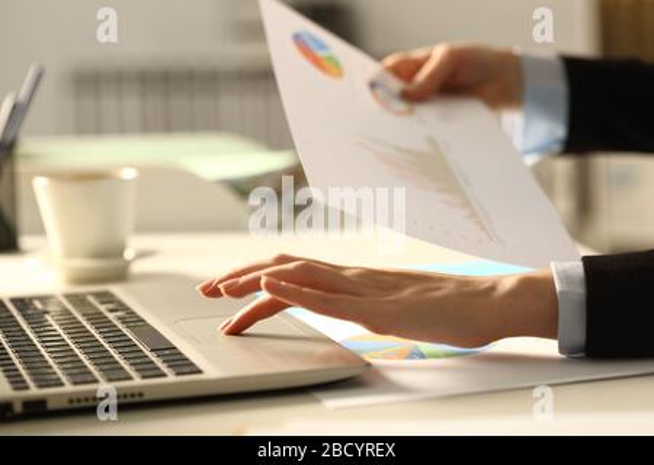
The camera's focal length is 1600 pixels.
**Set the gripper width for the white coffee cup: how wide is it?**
3.1 in

